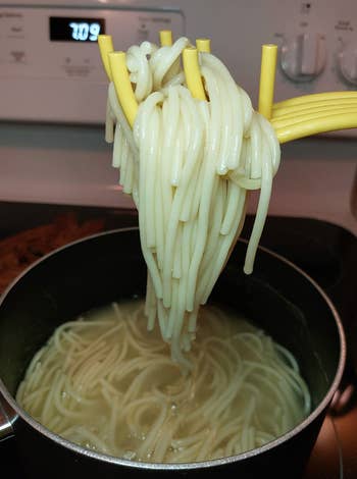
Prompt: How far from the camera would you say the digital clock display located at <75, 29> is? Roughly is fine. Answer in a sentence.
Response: The digital clock display located at <75, 29> lies at roughly 905 mm from the camera.

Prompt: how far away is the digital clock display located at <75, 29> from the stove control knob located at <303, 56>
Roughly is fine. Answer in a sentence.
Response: Measured in 3D, the distance from the stove control knob located at <303, 56> to the digital clock display located at <75, 29> is 256 mm.

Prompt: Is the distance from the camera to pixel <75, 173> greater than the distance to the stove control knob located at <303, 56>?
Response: yes

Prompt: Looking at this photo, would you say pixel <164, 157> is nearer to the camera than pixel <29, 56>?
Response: yes

